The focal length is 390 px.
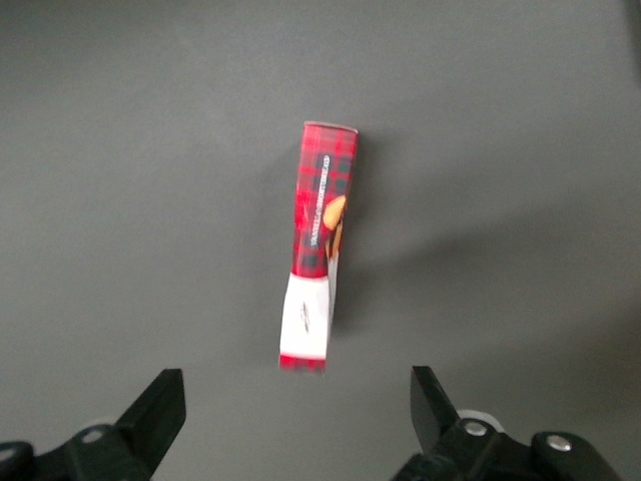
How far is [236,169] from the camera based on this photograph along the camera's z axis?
0.397 m

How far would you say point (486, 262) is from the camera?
40.6 centimetres

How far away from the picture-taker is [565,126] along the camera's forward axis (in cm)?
36.9

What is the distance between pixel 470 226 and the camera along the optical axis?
39.8cm

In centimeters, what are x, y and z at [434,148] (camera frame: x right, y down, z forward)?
(10.9, -9.5, 38.1)

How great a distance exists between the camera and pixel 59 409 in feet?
1.593

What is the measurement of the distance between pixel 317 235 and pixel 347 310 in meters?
0.151

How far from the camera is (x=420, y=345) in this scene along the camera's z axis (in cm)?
43.4

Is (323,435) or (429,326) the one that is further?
(323,435)

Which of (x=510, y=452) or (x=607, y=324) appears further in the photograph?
(x=607, y=324)

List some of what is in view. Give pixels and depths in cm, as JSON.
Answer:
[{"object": "red cookie box", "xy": [318, 246], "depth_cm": 30.5}]

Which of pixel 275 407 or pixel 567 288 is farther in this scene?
pixel 275 407

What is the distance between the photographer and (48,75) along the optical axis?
38.3 cm

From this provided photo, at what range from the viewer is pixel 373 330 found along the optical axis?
1.422 feet

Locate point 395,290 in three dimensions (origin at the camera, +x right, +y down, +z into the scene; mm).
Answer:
(78, 48, 420)

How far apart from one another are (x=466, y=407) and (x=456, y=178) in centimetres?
26.5

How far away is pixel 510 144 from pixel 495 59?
0.080m

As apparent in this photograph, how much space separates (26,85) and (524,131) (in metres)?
0.493
